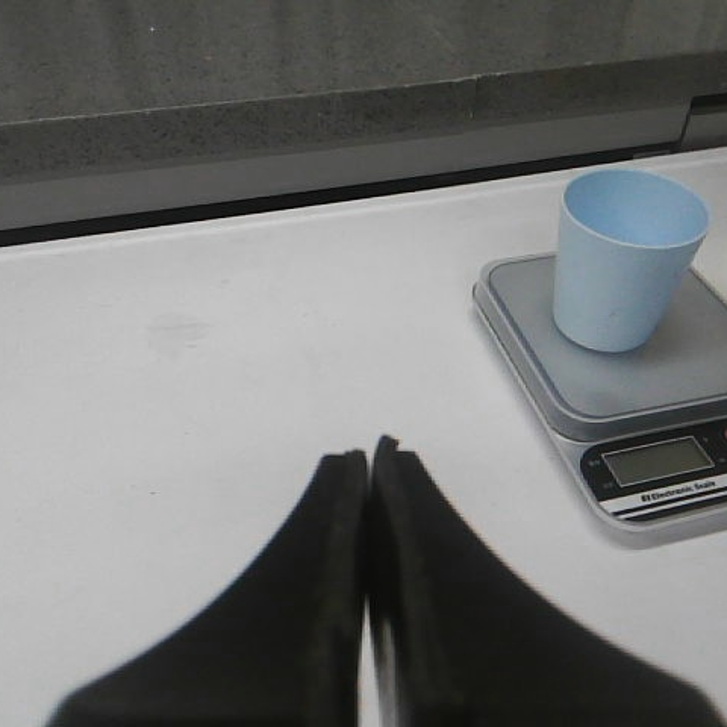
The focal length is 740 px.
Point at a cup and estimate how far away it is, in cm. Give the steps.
Location: (633, 226)
Edge pixels: (571, 340), (653, 175)
Size in the image = √((653 - 571)² + (340 - 175)²) = 184 px
Actual size ≈ 10.2 cm
Depth = focal length · actual size / size in the image = 740 · 10.2 / 184 = 41.0 cm
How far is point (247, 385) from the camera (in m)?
0.454
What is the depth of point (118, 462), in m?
0.409
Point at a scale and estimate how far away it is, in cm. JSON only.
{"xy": [685, 427], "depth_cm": 40.8}
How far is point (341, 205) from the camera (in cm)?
61.2
